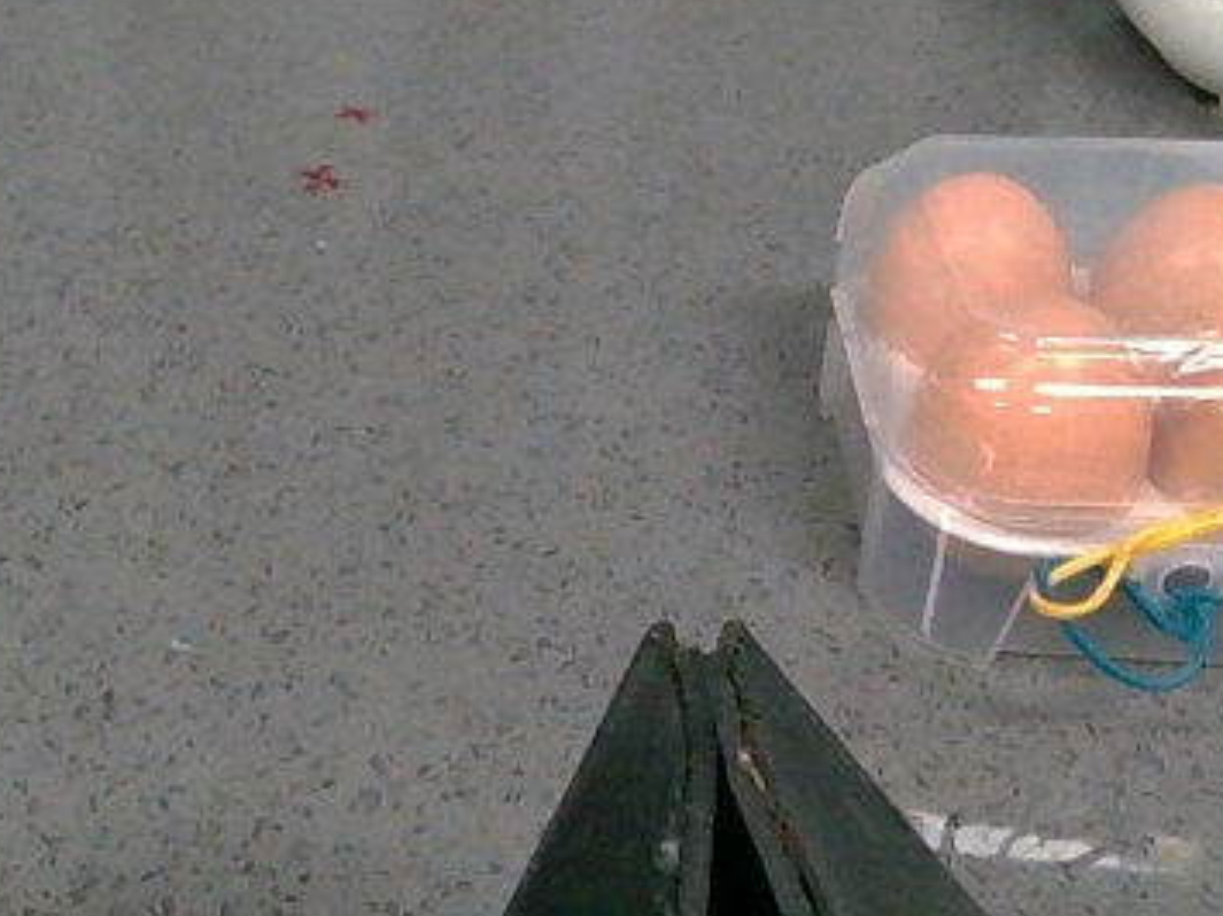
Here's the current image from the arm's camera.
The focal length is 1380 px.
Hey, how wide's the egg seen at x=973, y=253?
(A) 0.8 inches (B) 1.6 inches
B
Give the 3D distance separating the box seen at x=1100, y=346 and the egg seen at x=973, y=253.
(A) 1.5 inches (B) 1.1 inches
A
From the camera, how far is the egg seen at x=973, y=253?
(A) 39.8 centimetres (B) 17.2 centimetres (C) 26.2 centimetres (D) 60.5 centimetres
C
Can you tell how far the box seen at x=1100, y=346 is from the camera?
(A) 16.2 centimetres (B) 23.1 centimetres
B
